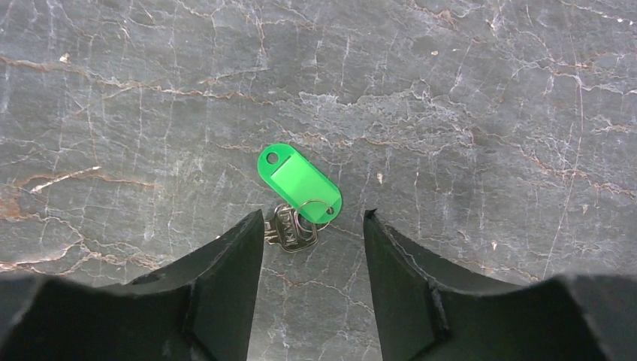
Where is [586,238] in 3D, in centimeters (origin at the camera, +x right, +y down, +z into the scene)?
(15.1, 3.2, 18.0)

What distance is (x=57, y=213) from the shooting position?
0.156 metres

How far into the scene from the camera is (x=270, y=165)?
0.164m

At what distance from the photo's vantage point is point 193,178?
0.162m

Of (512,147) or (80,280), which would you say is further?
(512,147)

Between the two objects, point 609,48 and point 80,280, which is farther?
point 609,48

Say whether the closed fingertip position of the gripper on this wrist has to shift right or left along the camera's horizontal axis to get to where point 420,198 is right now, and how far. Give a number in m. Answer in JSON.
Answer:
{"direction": "right", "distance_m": 0.056}

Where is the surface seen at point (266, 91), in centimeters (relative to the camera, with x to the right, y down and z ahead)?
(-2.6, -4.6, 16.7)

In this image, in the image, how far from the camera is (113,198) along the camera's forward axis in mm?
158

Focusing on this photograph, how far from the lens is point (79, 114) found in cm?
15.8

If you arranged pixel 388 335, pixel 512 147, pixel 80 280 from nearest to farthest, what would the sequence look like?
pixel 388 335 → pixel 80 280 → pixel 512 147

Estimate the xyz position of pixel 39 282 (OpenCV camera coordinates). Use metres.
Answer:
(-0.028, 0.010, 0.033)

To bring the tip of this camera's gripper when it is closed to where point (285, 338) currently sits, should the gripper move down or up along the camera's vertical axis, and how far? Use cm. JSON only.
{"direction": "down", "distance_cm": 6.2}

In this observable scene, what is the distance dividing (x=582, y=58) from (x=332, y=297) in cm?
19.5

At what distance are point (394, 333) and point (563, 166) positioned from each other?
0.156 meters

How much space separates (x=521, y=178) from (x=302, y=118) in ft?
0.409

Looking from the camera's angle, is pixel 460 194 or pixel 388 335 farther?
pixel 460 194

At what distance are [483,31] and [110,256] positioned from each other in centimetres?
22.9

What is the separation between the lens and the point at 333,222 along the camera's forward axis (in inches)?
6.60

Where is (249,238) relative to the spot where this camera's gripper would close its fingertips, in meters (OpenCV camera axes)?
(-0.022, 0.003, -0.036)

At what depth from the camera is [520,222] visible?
177 mm

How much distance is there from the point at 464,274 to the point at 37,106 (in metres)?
0.198

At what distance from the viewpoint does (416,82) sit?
175 mm

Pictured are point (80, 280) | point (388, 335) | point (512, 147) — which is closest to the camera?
point (388, 335)

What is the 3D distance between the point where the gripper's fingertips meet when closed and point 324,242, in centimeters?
2.3

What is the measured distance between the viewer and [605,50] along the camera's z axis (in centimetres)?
18.6

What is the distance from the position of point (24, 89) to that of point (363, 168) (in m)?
0.171
